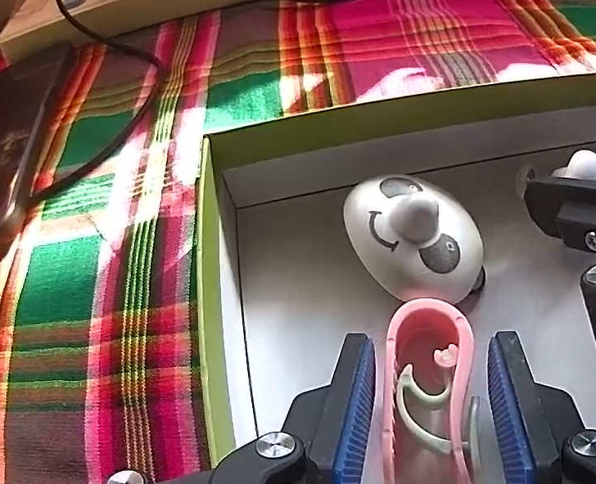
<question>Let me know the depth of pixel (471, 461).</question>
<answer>Around 10.4 centimetres</answer>
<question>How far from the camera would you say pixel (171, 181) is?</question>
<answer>Around 19.5 centimetres</answer>
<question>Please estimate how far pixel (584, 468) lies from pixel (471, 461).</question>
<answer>Around 4.4 centimetres</answer>
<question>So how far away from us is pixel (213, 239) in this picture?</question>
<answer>Around 13.6 centimetres</answer>
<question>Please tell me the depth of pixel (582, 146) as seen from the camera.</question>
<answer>Around 16.4 centimetres</answer>
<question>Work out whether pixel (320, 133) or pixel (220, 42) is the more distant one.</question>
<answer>Pixel (220, 42)</answer>
